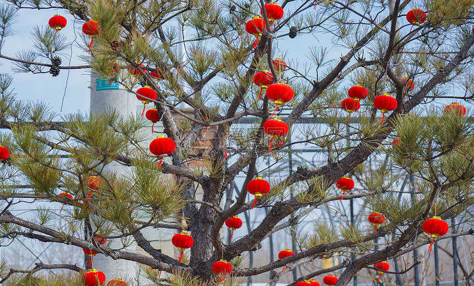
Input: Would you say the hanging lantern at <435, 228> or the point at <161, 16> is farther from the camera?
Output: The point at <161, 16>
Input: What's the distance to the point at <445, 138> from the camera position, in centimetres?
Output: Approximately 294.3cm
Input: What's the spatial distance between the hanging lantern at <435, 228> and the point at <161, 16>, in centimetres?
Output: Approximately 189.8cm
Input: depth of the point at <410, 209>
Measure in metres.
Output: Approximately 3.500m
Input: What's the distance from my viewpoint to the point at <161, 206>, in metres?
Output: Approximately 3.148m
